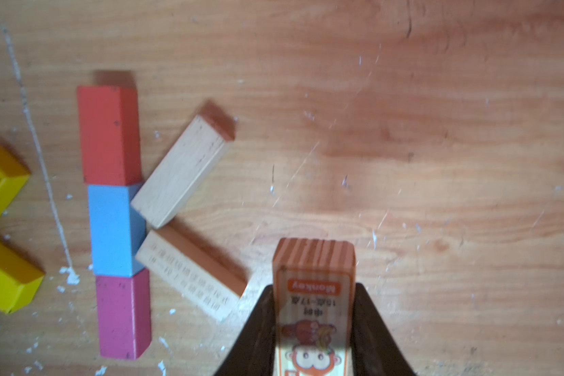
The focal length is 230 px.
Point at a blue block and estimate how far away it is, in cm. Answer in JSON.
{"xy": [112, 228], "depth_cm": 15.8}
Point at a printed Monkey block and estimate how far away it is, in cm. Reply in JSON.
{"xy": [313, 306], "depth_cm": 8.2}
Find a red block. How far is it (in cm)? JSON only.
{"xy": [108, 135], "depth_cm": 15.2}
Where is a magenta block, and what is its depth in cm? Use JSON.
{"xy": [123, 316], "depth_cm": 16.5}
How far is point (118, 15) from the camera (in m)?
0.157
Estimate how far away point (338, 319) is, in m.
0.082
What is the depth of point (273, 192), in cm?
16.4
